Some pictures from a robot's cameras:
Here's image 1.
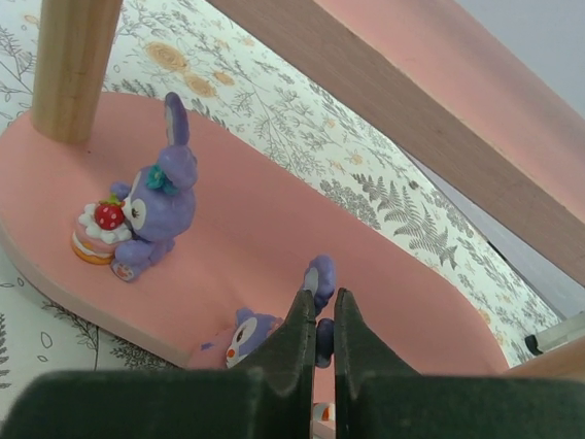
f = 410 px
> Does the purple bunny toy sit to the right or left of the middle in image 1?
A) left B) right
A) left
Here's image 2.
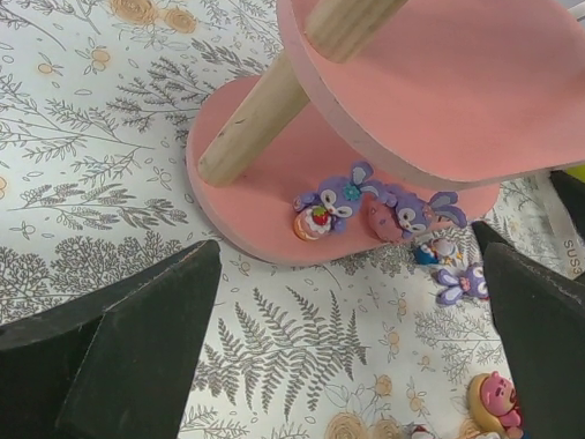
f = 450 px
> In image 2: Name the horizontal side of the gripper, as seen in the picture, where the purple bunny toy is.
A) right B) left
A) right
